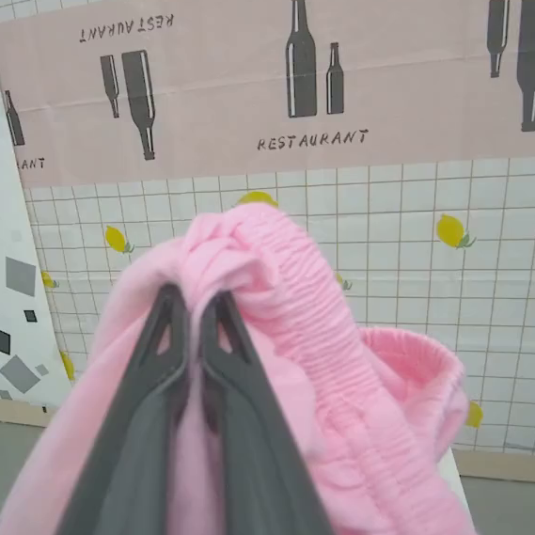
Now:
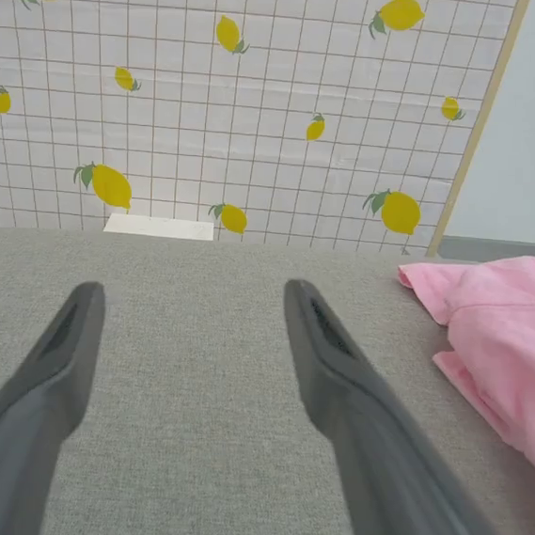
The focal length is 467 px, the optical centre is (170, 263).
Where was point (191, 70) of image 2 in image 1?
[408, 268]
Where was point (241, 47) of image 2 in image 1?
[466, 241]
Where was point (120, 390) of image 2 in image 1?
out of view
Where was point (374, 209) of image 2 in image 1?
out of view
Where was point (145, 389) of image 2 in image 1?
out of view
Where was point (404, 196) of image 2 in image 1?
out of view
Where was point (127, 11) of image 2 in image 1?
[336, 221]
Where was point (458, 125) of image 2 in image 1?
out of view
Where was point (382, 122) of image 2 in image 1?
out of view
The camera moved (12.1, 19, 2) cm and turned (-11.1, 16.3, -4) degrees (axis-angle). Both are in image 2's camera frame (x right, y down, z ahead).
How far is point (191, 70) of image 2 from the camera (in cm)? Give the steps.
Match in image 1: (408, 268)
Lens distortion: small
Corrected for the turn = (408, 268) rotated by (11.1, -16.3, 4) degrees = (262, 191)
Shift in y = 191 - 70 = 121 px
Pixels from centre = 191 - 263 = -72 px
Depth = (focal length * move down - pixels from centre * move ahead) / shift = (467 * 19 - (-72) * 2) / 121 = (8873 - (-144)) / 121 = 9017 / 121 = 74.5 cm
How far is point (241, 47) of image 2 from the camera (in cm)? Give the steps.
Match in image 1: (466, 241)
Lens distortion: small
Corrected for the turn = (466, 241) rotated by (11.1, -16.3, 4) degrees = (312, 171)
Shift in y = 171 - 47 = 124 px
Pixels from centre = 171 - 263 = -92 px
Depth = (focal length * move down - pixels from centre * move ahead) / shift = (467 * 19 - (-92) * 2) / 124 = (8873 - (-184)) / 124 = 9057 / 124 = 73.0 cm
